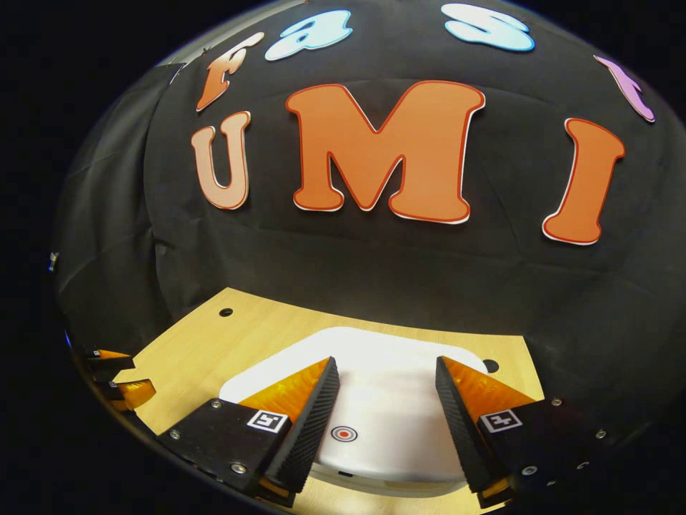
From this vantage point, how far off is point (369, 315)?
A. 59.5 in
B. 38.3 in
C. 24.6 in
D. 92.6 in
C. 24.6 in
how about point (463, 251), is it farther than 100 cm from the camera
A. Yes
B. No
B. No
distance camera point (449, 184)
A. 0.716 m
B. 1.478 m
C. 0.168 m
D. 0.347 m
D. 0.347 m
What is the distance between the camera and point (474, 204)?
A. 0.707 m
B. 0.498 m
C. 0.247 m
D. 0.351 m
D. 0.351 m
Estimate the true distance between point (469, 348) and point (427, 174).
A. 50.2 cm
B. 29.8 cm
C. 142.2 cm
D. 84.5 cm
A. 50.2 cm
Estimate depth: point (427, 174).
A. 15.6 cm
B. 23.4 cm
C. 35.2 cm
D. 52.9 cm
C. 35.2 cm
